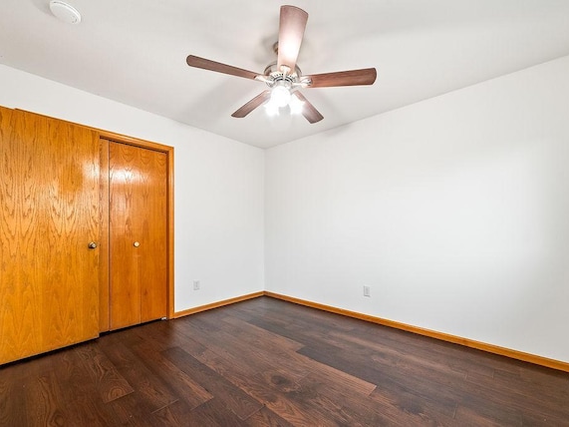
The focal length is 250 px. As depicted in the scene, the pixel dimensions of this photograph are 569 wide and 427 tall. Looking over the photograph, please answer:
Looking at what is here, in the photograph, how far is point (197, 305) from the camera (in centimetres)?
339

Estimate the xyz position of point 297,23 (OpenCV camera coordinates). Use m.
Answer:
(0.07, -1.04, 1.38)

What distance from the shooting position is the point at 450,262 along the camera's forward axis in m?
2.53

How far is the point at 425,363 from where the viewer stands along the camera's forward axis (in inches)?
83.2

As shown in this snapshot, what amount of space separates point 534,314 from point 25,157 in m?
4.50

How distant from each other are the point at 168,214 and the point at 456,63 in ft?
10.9

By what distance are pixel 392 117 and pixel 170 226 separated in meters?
2.99

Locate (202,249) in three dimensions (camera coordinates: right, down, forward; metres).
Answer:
(-1.13, 0.50, 3.50)

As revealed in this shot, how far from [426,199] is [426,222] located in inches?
10.1

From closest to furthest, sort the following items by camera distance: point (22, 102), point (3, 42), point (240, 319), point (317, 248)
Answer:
point (3, 42)
point (22, 102)
point (240, 319)
point (317, 248)

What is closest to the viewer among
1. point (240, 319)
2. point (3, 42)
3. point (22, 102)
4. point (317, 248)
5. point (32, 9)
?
point (32, 9)

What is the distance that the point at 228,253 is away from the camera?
3.81 metres

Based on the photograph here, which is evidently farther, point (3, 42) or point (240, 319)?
point (240, 319)

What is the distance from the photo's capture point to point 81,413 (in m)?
1.55

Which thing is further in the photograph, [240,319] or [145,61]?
[240,319]

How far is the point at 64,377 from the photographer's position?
6.24 feet

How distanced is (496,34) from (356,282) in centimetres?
265

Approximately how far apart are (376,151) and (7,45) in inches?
135

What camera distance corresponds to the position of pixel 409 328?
2764 mm

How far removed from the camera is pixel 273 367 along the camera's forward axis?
205 centimetres

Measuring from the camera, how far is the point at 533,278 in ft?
6.97

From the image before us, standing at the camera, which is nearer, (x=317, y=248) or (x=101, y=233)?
(x=101, y=233)

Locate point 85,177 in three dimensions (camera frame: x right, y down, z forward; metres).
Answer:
(-1.94, -0.35, 2.46)
